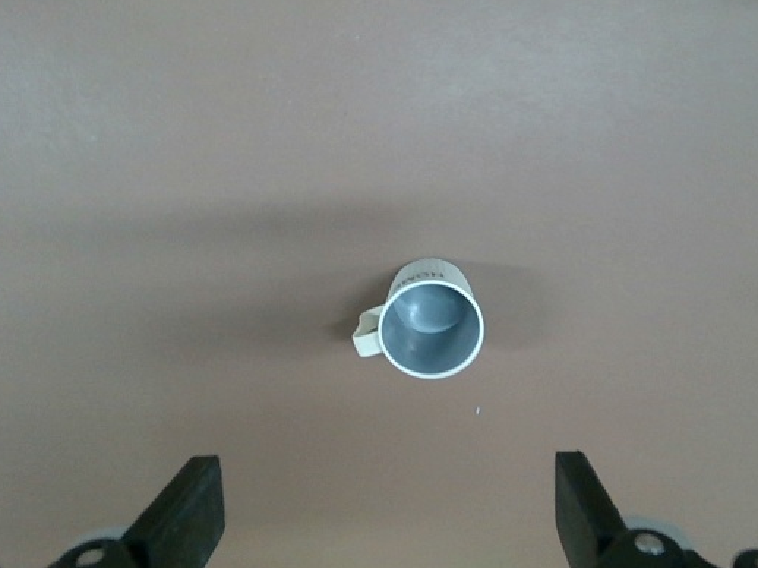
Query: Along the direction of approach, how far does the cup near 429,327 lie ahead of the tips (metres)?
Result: It's 0.375 metres.
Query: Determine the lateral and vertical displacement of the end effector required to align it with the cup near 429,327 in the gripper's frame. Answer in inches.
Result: It's 0.6 inches right and 2.1 inches down in the gripper's frame.
